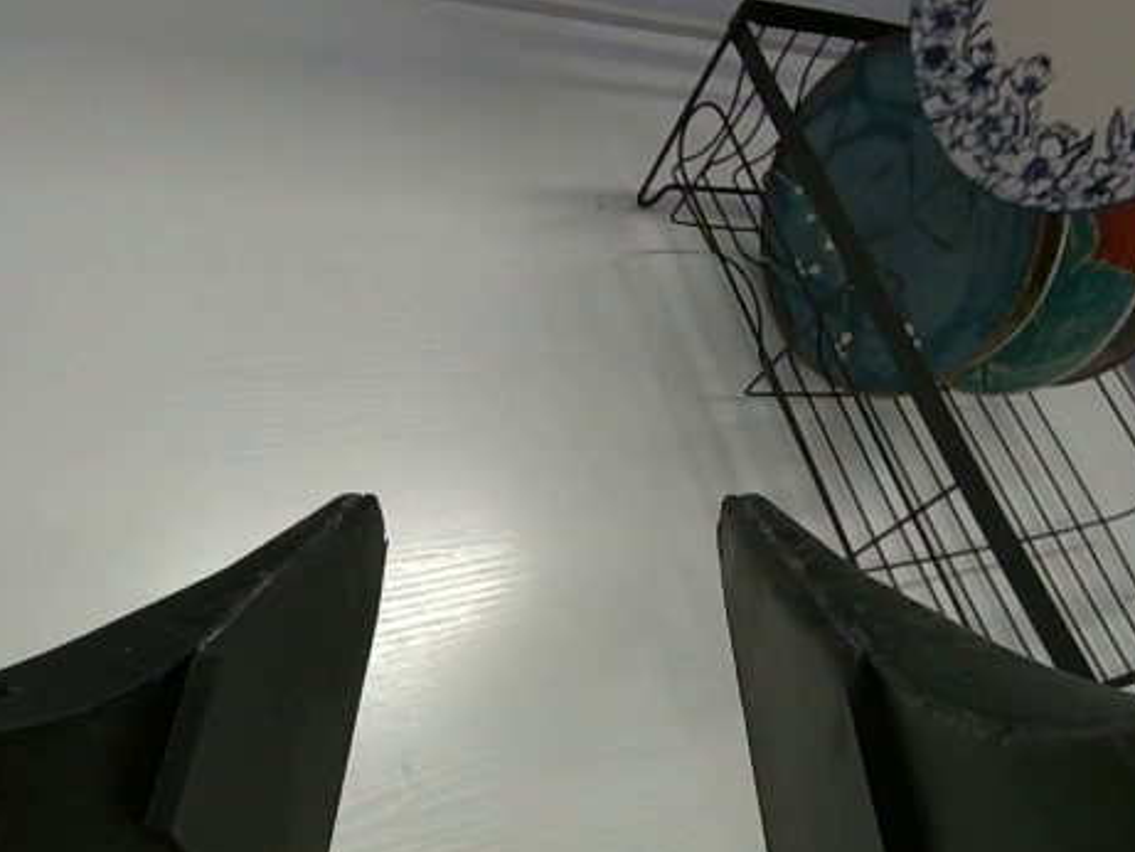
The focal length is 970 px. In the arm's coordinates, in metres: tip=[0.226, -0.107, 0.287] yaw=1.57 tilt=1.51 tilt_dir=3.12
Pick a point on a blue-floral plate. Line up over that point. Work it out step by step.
Blue-floral plate: pixel (1106, 23)
Where the gripper would land: (272, 842)
Error right in the picture ≈ 0.245 m
Error up in the picture ≈ 0.286 m
Picture right, in the arm's axes = (cos(yaw), sin(yaw)) = (cos(1.57), sin(1.57)) = (0.001, 1.000)
Picture up, in the arm's axes = (-sin(yaw), cos(yaw)) = (-1.000, 0.001)
Move = error right * picture right + error up * picture up = 0.245 * (0.001, 1.000) + 0.286 * (-1.000, 0.001) = (-0.286, 0.245) m
New position = tip + move = (0.226, -0.107) + (-0.286, 0.245) = (-0.060, 0.138) m
Distance to move = sqrt((-0.286)^2 + 0.245^2) = 0.377 m
Lined up to begin with (within 0.02 m)? 0.377 >= 0.02, so no
